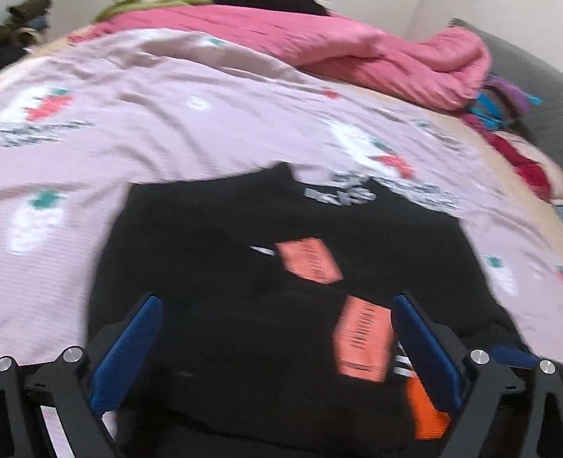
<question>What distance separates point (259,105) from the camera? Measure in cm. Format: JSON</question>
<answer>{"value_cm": 43.8}</answer>
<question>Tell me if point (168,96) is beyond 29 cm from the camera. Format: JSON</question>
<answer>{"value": true}</answer>
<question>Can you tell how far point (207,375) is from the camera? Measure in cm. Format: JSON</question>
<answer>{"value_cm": 15.1}</answer>
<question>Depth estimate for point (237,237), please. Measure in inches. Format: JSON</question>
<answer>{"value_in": 9.2}</answer>
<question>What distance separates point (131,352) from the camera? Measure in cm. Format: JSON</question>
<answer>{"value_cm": 8.0}</answer>
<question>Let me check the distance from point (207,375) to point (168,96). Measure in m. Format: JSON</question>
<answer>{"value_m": 0.388}</answer>
